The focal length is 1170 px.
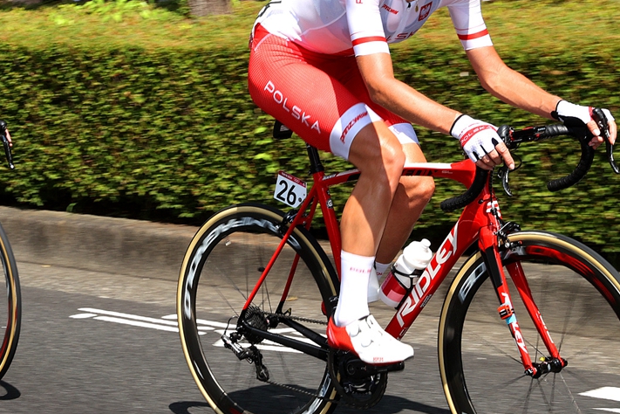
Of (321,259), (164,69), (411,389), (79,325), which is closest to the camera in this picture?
(321,259)

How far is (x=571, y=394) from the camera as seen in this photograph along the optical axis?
13.6 ft

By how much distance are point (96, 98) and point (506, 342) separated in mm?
4724

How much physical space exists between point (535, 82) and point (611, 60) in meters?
0.45

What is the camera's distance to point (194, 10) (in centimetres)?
927

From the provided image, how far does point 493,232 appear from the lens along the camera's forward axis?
4.08 m

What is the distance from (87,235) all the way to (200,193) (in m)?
0.90

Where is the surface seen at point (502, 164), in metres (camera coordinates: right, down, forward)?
(0.60, -0.13, 3.67)

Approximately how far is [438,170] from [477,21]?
0.67m

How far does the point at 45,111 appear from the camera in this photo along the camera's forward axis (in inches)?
329

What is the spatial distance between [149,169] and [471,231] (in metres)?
4.14

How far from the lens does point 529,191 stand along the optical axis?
21.5 ft

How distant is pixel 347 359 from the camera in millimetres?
4399

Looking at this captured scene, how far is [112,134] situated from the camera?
318 inches

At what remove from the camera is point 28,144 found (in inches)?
334

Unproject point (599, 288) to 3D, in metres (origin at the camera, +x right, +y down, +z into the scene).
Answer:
(0.94, 0.26, 3.85)

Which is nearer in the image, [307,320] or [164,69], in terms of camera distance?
[307,320]

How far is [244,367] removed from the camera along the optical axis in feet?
16.2

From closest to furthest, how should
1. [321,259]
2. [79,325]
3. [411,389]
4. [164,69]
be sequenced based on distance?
1. [321,259]
2. [411,389]
3. [79,325]
4. [164,69]

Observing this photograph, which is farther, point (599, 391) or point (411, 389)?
point (411, 389)

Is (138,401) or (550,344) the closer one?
(550,344)

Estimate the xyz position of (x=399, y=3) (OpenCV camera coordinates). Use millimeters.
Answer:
(322, -731, 4184)

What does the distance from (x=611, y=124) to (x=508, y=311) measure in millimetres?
740
